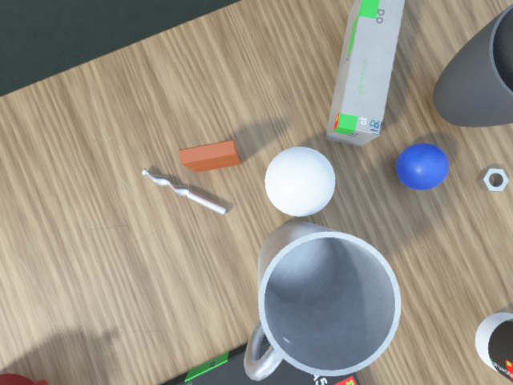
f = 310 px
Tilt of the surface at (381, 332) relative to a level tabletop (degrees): 90
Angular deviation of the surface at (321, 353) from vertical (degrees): 0
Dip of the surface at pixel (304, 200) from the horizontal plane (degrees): 36
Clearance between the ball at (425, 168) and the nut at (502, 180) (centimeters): 4
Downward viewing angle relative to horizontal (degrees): 87
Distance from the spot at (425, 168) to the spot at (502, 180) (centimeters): 9
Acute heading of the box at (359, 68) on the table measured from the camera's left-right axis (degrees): 79
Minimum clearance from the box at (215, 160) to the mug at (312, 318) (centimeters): 7
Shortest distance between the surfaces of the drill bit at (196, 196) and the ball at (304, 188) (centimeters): 4
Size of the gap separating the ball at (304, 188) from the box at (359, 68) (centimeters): 2
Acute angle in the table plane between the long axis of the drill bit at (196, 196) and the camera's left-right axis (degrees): 26
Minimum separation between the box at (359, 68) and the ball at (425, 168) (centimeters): 3
